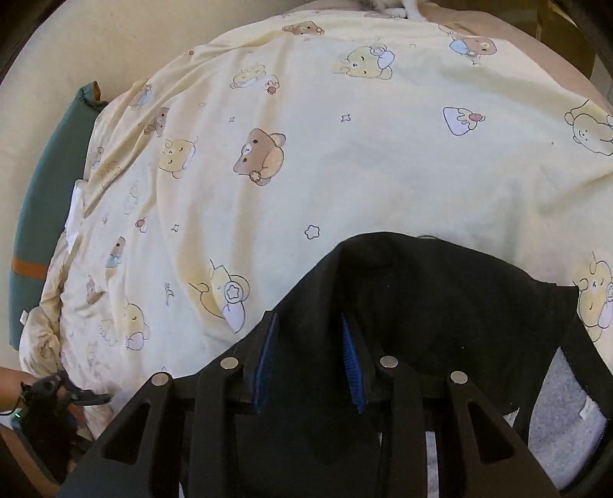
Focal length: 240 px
Is the point at x=188, y=408 more distant from the camera than 0.03 m? Answer: yep
Is the point at x=212, y=223 at a shallower depth than the point at x=400, y=120? Answer: nope
The point at x=222, y=168 — depth in meters? Round it. Answer in a sentence. Answer: Its depth is about 0.20 m.
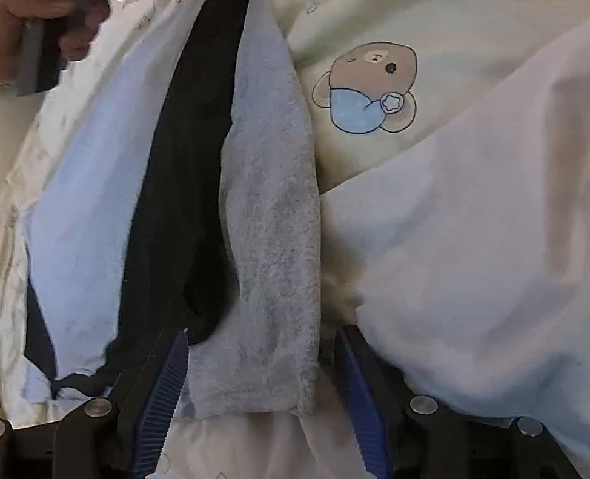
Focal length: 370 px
Is the point at x=308, y=192 more distant from the camera than 0.3 m? Answer: nope
Is the point at x=383, y=32 at a shallower depth than the point at x=234, y=418? Answer: yep
The point at x=96, y=240 — depth in meters? Round it. Answer in a sentence. Answer: Its depth is about 0.36 m.
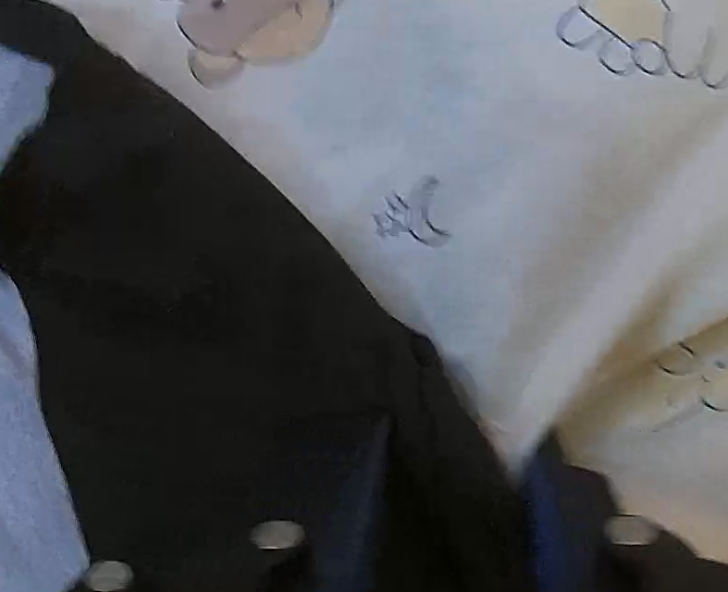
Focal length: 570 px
Is the point at x=8, y=121 more distant from the camera than 0.1 m? Answer: yep
The point at x=648, y=71 — depth in meters? Round it. Answer in a sentence. Answer: Its depth is about 0.12 m.
